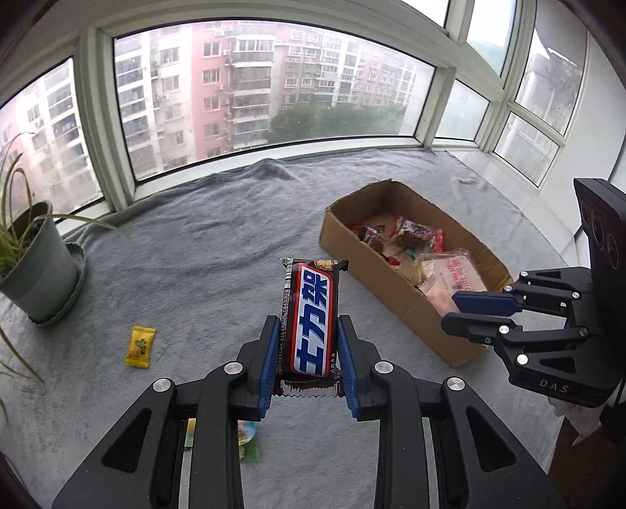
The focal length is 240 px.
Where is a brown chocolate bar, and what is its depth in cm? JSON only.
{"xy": [307, 347], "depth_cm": 10.5}
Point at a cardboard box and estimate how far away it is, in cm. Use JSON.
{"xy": [390, 197], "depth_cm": 38.7}
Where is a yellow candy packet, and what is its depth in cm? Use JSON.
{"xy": [137, 356], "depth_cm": 19.2}
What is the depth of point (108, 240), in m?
0.288
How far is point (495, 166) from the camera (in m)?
0.883
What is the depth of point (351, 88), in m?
0.468
